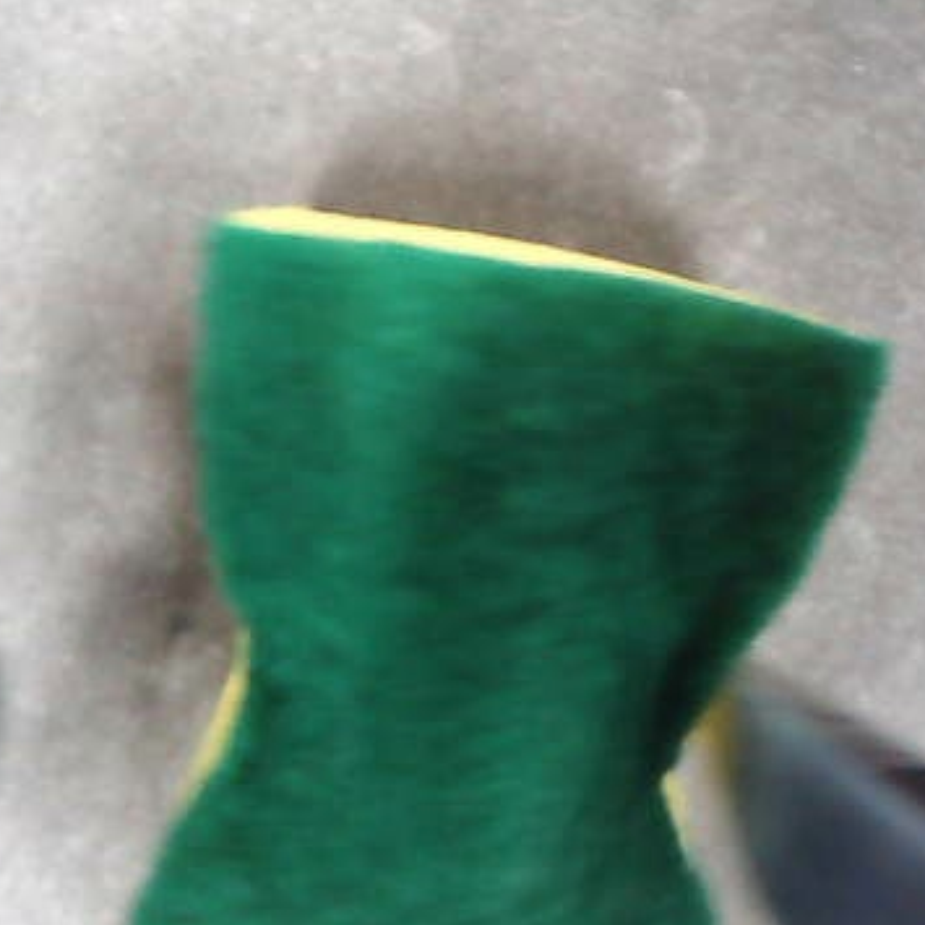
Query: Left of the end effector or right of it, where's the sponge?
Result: right
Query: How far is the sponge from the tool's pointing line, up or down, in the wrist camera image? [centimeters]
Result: 2.9 up
